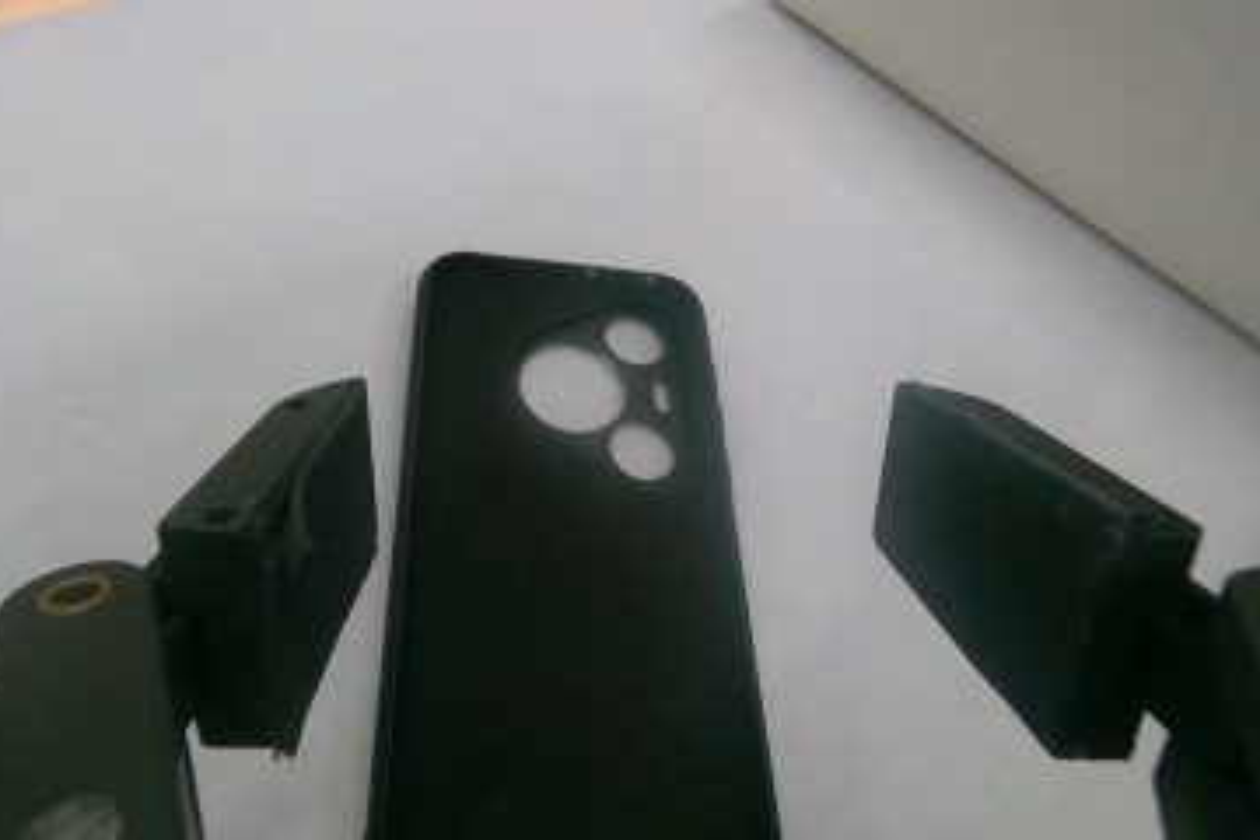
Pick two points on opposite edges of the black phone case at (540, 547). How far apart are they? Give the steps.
Real size ≈ 8.0 cm
Opposite edges: (397, 547), (736, 547)
Size in pixels = 736 - 397 = 339 px
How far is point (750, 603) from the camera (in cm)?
17.8
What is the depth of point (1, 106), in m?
0.216
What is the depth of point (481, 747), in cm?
14.9
